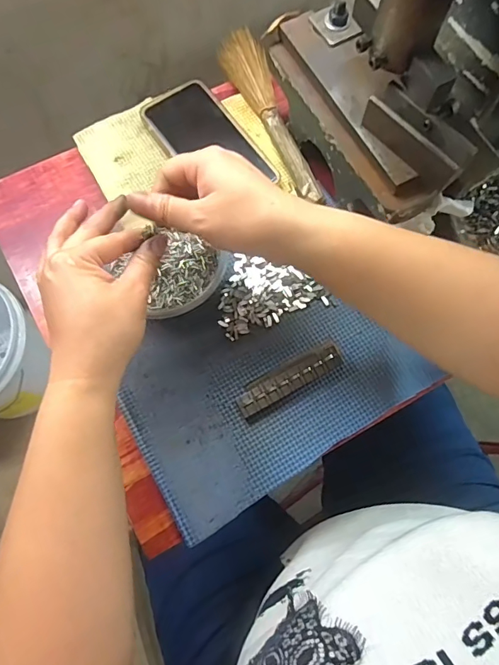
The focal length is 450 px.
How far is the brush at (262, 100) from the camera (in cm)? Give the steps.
Opposite edges: (226, 38), (325, 202)
Actual size across the view ≈ 19.8 cm
Apparent size = √((325 - 226)² + (202 - 38)²) = 192 px
Depth = focal length × actual size / apparent size = 450 × 19.8 / 192 = 46.4 cm
